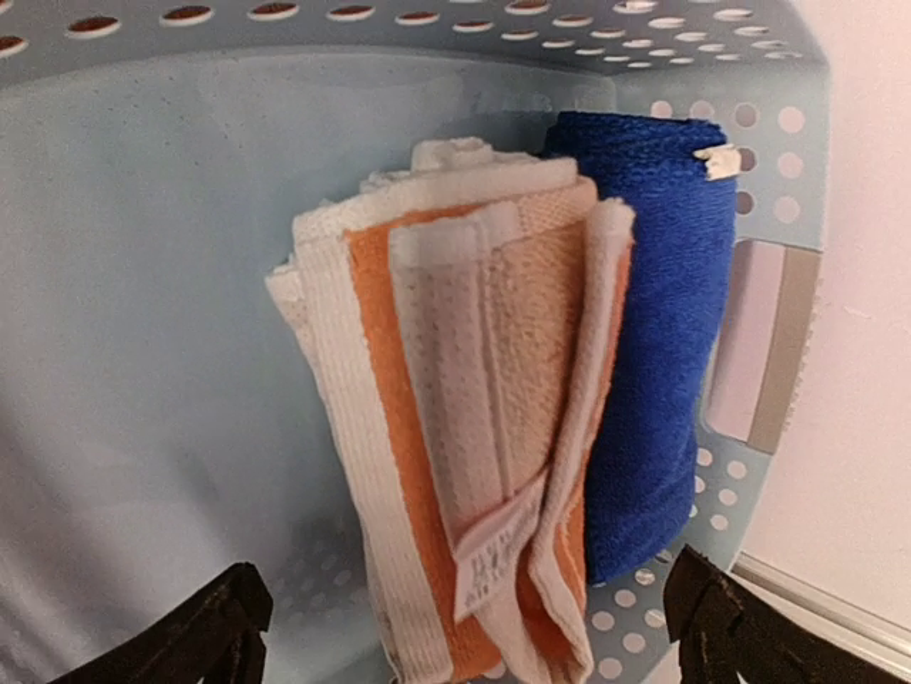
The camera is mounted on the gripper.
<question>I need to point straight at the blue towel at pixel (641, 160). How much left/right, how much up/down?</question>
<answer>Depth aside, aligning with the blue towel needs a move of 4.1 cm right and 8.4 cm up.</answer>
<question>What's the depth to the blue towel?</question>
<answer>Along the camera's viewing axis, the blue towel is 10.6 cm out.</answer>
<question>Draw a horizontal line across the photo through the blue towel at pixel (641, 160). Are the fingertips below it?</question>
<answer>Yes.</answer>
